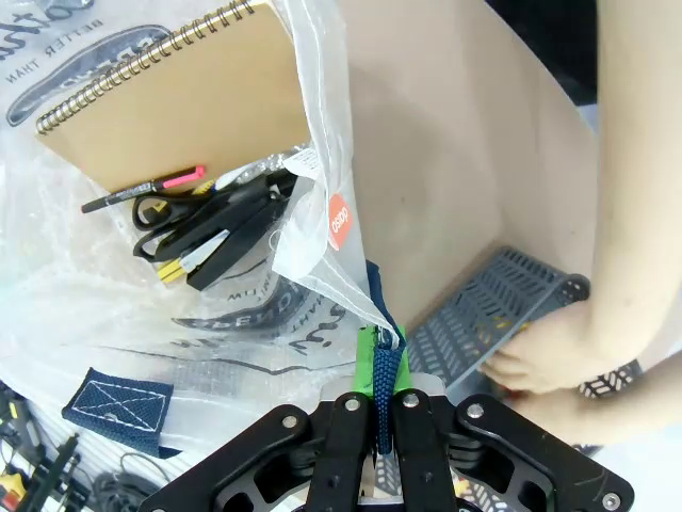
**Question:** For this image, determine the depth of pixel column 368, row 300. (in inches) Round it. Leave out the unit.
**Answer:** 5

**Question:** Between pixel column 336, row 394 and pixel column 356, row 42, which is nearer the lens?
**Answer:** pixel column 336, row 394

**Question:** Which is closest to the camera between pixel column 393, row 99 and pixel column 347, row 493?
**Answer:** pixel column 347, row 493

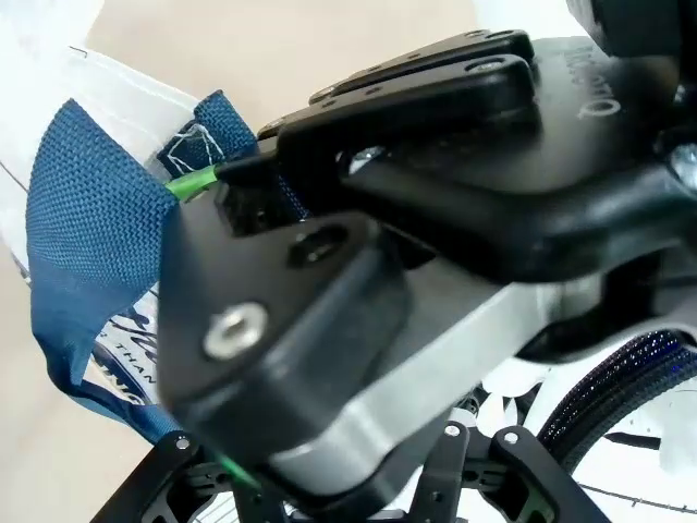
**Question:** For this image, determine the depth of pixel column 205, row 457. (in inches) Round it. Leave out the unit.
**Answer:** 4

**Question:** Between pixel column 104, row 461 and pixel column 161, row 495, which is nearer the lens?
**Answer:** pixel column 161, row 495

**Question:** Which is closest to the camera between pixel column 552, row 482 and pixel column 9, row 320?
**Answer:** pixel column 552, row 482

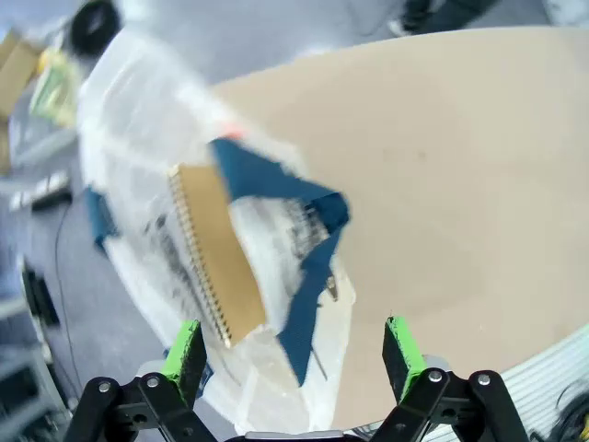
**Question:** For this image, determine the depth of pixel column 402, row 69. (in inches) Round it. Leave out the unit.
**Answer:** 18

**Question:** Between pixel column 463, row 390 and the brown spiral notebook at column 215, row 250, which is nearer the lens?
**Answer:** pixel column 463, row 390

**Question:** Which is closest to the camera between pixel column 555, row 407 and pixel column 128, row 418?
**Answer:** pixel column 128, row 418

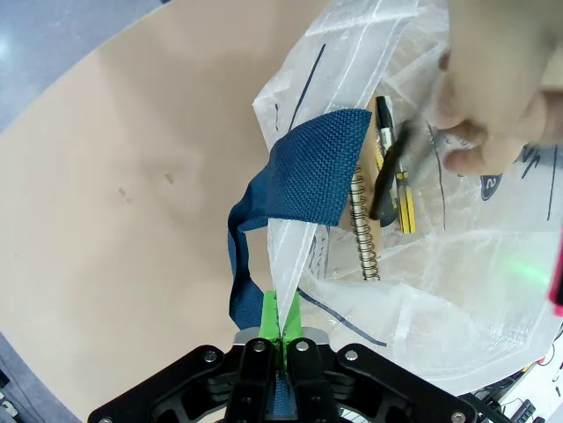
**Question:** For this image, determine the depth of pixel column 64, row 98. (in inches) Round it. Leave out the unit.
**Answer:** 12

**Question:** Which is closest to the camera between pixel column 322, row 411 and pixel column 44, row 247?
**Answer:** pixel column 322, row 411

